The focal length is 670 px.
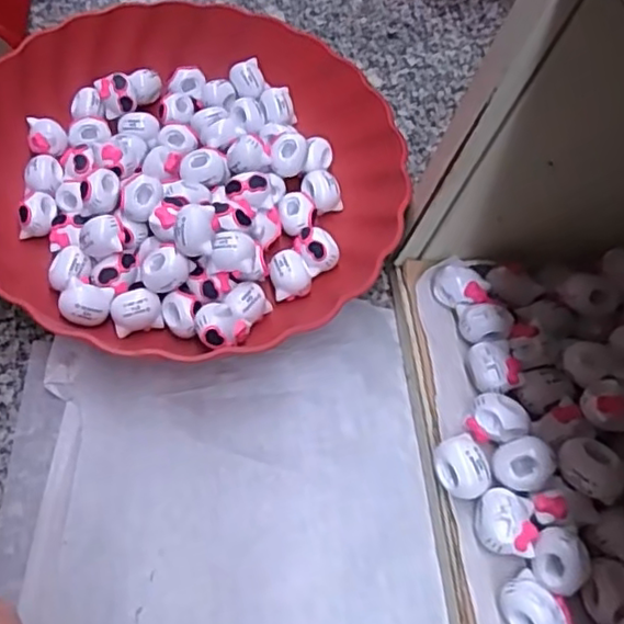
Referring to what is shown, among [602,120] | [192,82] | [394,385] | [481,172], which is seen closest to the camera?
[602,120]

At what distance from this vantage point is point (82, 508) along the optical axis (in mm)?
298

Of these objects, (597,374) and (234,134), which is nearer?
(597,374)

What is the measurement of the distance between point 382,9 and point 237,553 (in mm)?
412

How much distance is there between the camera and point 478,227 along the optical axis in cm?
35.3

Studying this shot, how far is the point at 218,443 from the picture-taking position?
1.070 ft

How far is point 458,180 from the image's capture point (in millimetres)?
314

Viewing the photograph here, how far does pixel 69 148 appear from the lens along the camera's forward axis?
375 millimetres

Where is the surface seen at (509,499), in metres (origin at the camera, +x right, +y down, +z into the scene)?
(0.080, 0.077, 0.315)

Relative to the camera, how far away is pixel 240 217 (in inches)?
13.61

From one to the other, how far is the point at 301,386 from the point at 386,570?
8.9 centimetres

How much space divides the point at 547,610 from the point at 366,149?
0.246 meters

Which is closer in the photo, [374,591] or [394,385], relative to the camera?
[374,591]

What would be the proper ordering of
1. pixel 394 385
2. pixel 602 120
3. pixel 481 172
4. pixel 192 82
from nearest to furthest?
pixel 602 120 → pixel 481 172 → pixel 394 385 → pixel 192 82

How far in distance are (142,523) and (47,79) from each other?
0.260 metres

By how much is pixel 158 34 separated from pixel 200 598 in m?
0.320

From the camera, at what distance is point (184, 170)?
365mm

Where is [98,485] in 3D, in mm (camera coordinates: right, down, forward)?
(-98, 78, 304)

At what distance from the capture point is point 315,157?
399mm

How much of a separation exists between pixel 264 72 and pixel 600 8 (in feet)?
0.764

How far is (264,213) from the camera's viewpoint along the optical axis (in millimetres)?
370

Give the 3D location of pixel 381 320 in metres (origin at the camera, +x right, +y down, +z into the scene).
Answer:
(0.035, 0.003, 0.375)

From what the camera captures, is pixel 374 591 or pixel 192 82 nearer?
pixel 374 591
